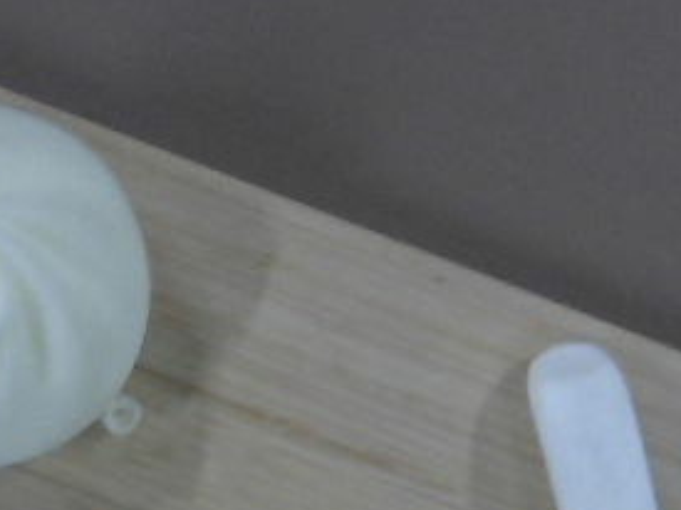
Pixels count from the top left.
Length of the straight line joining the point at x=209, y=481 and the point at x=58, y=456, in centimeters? around 2.8 centimeters
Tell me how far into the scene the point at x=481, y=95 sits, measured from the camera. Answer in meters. around 0.227 meters
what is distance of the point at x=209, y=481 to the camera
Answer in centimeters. around 21.0 centimeters
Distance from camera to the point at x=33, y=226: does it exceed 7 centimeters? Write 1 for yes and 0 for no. 1
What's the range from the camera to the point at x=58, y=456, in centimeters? around 21.1 centimeters
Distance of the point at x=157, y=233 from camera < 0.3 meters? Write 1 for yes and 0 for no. 1
